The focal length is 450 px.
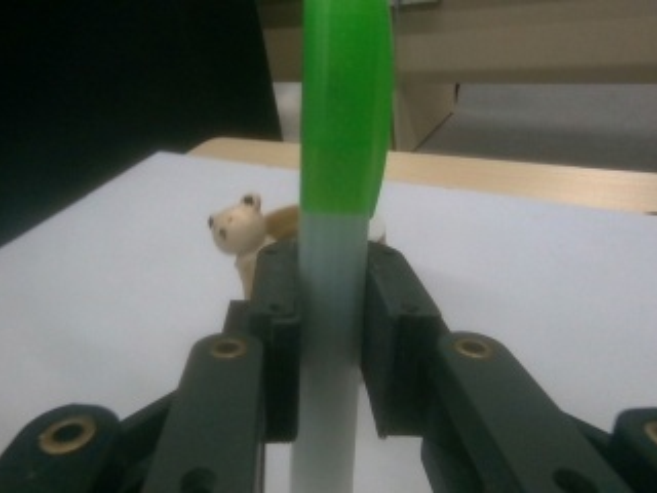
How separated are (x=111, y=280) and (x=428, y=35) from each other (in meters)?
1.463

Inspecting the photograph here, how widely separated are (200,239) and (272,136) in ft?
3.314

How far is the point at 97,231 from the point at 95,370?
19.7 centimetres

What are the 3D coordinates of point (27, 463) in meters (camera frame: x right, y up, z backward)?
(-0.035, -0.025, -0.048)

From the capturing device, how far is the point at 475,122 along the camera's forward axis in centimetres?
211.7

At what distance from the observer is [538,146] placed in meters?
1.845

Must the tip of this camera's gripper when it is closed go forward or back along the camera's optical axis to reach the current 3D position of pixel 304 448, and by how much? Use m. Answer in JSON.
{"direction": "back", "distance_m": 0.025}

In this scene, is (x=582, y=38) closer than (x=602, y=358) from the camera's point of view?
No

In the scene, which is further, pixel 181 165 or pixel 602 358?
pixel 181 165

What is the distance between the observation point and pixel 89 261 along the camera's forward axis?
387mm

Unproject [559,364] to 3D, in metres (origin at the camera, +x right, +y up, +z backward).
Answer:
(0.116, -0.060, -0.238)

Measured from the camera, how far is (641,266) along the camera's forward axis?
0.940 ft

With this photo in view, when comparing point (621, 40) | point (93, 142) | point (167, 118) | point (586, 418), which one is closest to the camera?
point (586, 418)

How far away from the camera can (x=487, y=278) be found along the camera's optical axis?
0.973 feet

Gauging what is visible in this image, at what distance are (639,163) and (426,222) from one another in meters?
1.641

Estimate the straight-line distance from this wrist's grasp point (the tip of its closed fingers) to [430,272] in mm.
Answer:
209

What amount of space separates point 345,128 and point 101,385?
265 millimetres

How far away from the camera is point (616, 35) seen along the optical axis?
1.331m

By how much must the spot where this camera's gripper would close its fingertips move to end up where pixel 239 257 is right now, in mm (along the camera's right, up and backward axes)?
(-42, 1, -105)

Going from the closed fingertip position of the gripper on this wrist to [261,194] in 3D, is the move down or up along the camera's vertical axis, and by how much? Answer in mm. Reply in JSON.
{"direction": "up", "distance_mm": 58}

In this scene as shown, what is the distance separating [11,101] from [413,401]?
37.77 inches

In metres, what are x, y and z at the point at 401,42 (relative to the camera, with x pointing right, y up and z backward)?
(0.247, 0.704, -1.564)

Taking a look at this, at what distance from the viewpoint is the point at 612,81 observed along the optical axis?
140.0 centimetres

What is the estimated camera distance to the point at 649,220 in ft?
1.049

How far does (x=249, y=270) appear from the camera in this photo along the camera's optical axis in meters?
0.217

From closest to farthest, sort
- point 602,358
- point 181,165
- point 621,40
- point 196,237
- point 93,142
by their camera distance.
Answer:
point 602,358 < point 196,237 < point 181,165 < point 93,142 < point 621,40

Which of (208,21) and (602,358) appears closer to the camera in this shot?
(602,358)
